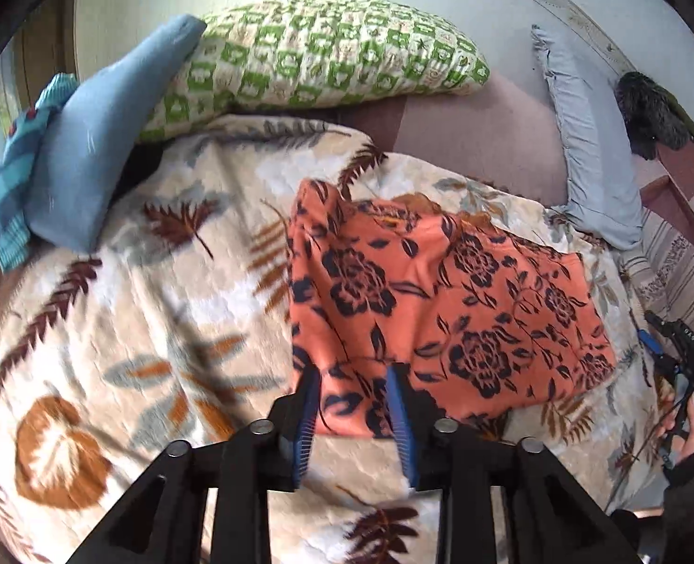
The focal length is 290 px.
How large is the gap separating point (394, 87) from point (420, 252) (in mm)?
286

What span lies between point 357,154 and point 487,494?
440 mm

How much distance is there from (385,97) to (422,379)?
429 millimetres

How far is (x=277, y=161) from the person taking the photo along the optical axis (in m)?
0.397

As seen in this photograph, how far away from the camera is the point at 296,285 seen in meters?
0.254

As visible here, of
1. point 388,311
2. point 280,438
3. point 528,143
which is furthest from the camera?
point 528,143

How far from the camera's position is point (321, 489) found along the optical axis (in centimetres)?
18.8

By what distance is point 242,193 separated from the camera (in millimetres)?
349

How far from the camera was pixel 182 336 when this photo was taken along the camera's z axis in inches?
9.32

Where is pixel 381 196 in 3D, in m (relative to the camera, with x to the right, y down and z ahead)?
(0.051, -0.129, 0.424)

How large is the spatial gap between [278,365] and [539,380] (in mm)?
303

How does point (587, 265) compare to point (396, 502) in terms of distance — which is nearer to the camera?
point (396, 502)

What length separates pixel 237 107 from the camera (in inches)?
13.91

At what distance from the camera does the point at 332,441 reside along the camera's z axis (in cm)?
21.0

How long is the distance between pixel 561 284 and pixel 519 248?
3.91 inches

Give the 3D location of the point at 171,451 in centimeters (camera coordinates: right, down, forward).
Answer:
(-4.9, 4.6, 6.0)

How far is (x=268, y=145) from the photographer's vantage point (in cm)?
40.2

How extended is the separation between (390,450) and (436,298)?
16.2 centimetres

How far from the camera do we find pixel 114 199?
12.07 inches

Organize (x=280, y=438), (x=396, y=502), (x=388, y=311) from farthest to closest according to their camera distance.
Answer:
(x=388, y=311)
(x=396, y=502)
(x=280, y=438)

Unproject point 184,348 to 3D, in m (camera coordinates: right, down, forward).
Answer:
(-0.146, 0.058, 0.228)

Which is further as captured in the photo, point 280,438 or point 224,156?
point 224,156
